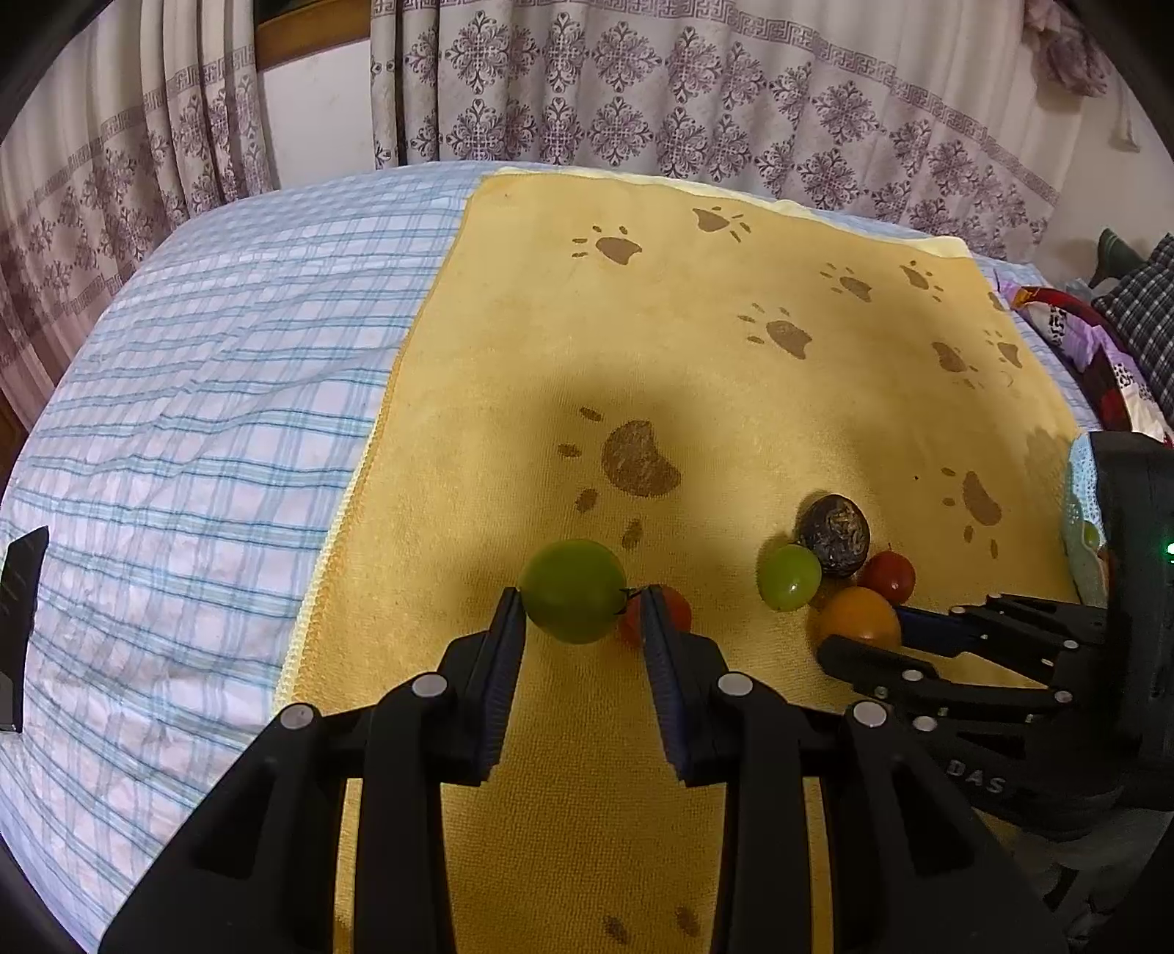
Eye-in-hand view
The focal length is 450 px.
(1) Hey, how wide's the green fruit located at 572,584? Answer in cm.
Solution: 2.8
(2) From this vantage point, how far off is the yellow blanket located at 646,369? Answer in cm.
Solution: 25.3
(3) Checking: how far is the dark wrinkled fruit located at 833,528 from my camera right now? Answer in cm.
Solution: 18.9
